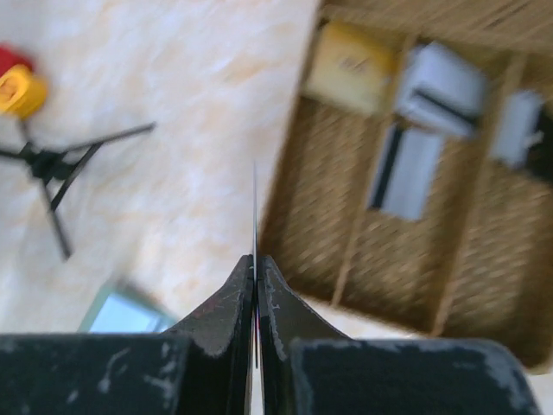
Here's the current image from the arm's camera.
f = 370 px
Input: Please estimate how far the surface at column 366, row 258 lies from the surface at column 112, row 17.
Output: 41.1 centimeters
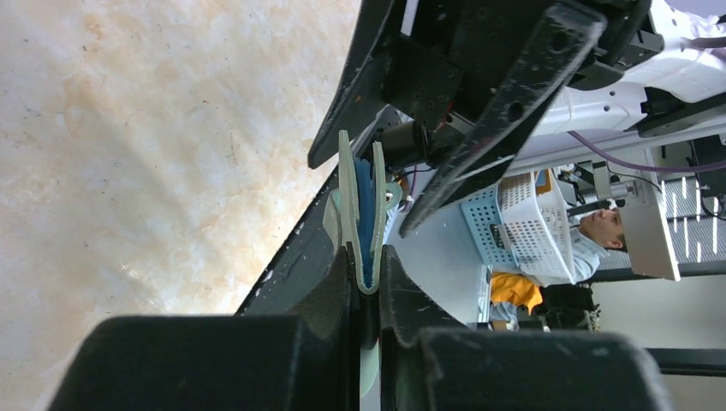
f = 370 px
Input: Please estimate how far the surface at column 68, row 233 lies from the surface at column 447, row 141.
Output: 37.8 centimeters
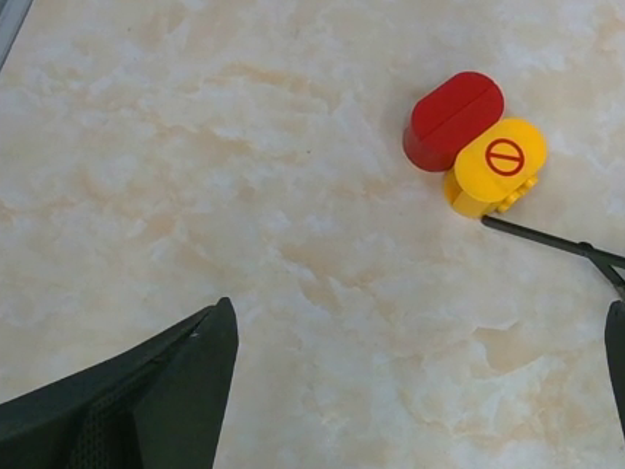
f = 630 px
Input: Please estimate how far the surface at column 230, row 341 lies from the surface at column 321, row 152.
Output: 25.5 centimeters
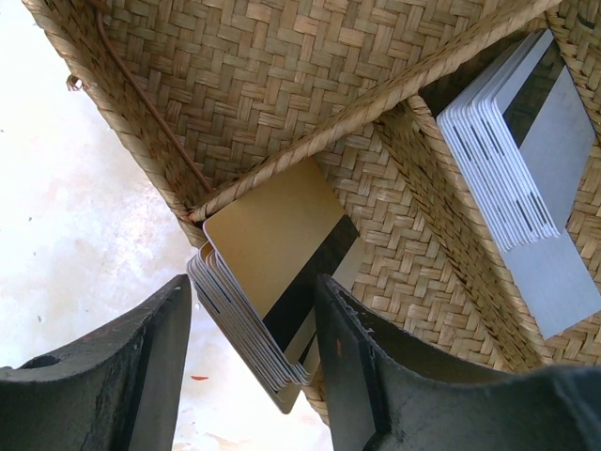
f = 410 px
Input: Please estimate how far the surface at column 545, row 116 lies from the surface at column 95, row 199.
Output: 19.0 centimeters
